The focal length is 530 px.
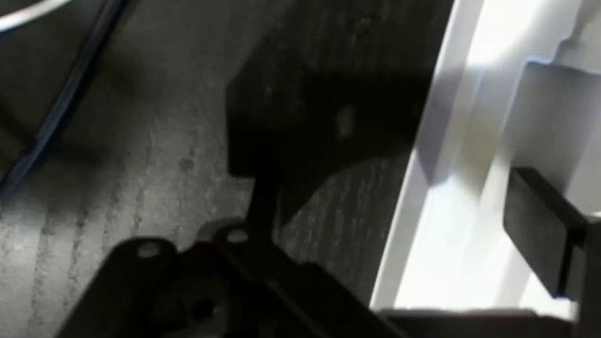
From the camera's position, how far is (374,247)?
0.18 m

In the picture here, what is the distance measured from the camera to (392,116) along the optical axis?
159 millimetres

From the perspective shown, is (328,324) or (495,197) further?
(495,197)

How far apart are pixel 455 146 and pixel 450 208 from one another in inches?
0.79

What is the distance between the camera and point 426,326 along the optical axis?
9.7cm

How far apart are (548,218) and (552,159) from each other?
27mm

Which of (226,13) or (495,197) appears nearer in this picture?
(226,13)

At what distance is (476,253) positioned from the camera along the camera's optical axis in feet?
0.56

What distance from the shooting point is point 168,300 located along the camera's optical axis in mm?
103

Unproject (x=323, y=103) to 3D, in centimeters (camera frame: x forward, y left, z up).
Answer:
(15.6, -0.7, 2.0)

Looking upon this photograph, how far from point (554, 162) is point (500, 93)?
0.088 ft

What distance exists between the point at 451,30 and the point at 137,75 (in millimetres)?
90

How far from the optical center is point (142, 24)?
0.14m

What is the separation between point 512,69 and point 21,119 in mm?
141

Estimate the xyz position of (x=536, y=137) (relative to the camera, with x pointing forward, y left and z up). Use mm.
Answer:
(155, -69, 9)

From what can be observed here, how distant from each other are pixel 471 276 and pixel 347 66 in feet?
0.26

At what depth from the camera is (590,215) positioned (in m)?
0.16

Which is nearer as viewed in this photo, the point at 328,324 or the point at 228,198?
the point at 328,324

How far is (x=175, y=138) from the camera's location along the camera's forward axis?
15.7 centimetres

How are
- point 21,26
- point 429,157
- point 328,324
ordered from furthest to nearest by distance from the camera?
point 429,157 → point 21,26 → point 328,324

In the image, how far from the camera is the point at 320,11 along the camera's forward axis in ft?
0.48

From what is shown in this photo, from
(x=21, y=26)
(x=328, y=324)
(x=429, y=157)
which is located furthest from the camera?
(x=429, y=157)

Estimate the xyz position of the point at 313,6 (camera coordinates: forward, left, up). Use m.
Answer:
(0.145, -0.004, 0.045)
